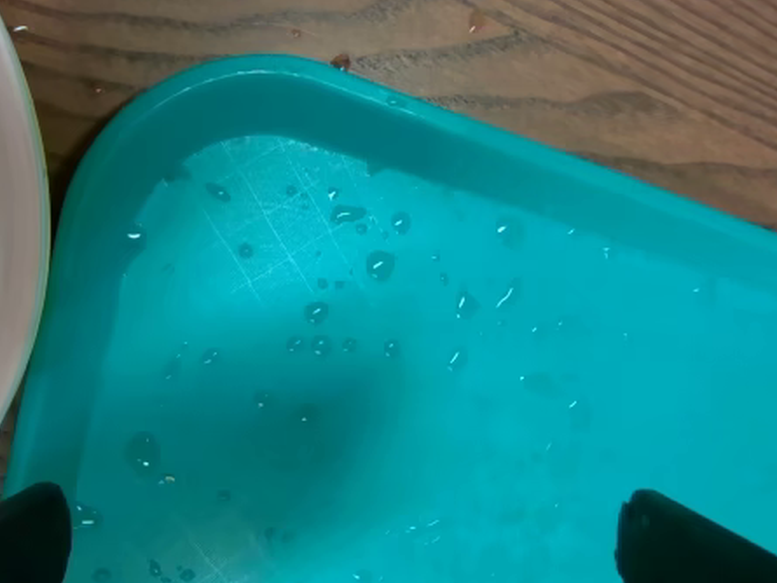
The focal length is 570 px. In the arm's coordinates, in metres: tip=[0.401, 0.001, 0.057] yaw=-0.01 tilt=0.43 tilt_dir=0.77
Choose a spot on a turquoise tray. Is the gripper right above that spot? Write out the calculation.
Turquoise tray: pixel (405, 336)
Spot straight below the gripper: (268, 400)
Offset right in the picture ≈ 0.041 m
Offset up in the picture ≈ 0.015 m
Picture right, in the arm's axes = (cos(yaw), sin(yaw)) = (cos(-0.01), sin(-0.01)) = (1.000, -0.010)
Picture up, in the arm's axes = (-sin(yaw), cos(yaw)) = (0.010, 1.000)
Move = offset right · picture right + offset up · picture up = 0.041 · (1.000, -0.010) + 0.015 · (0.010, 1.000) = (0.041, 0.015) m
Target = tip + move = (0.401, 0.001) + (0.041, 0.015) = (0.442, 0.016) m
Distance to move = √(0.041² + 0.015²) = 0.044 m
Lined up (within 0.02 m)? 0.044 ≥ 0.02, so no
